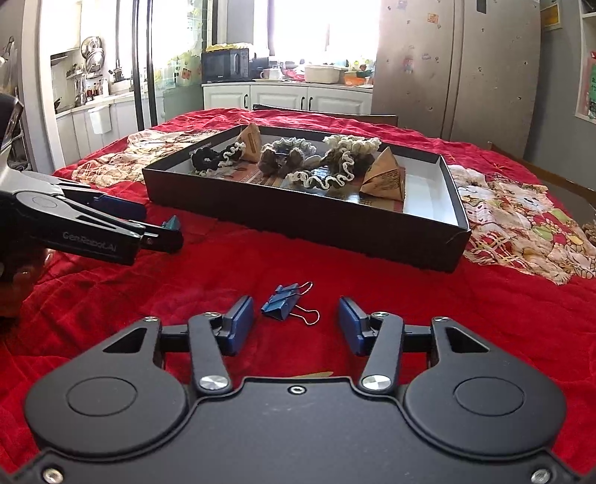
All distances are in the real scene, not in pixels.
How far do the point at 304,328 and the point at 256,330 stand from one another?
2.8cm

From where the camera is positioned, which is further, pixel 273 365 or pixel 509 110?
pixel 509 110

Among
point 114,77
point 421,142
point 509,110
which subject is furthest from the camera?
point 114,77

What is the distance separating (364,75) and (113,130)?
246.6 cm

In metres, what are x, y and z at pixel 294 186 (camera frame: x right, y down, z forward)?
(-0.002, -0.053, 0.304)

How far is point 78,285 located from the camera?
166 mm

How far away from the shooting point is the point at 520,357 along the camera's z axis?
0.409 ft

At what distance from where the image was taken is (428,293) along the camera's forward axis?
0.180 meters

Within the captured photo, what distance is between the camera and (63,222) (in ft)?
0.362

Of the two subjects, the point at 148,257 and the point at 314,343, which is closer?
the point at 314,343

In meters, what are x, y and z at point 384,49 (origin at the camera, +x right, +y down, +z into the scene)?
(0.446, -0.934, 1.123)

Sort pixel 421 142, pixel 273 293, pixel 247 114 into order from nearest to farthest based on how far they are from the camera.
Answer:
pixel 273 293, pixel 421 142, pixel 247 114

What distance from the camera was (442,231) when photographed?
0.181 meters

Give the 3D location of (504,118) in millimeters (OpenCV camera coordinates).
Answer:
(1088, -603, 1052)

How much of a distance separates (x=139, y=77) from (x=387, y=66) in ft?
5.190

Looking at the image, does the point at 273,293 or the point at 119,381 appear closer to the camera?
the point at 119,381

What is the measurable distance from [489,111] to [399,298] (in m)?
1.455

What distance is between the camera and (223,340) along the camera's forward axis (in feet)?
0.290

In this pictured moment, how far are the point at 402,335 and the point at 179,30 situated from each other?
2502 millimetres

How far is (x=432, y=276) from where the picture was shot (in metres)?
0.194

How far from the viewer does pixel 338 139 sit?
1.020ft

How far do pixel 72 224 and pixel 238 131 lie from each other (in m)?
0.354

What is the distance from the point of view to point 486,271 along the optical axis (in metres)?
0.196
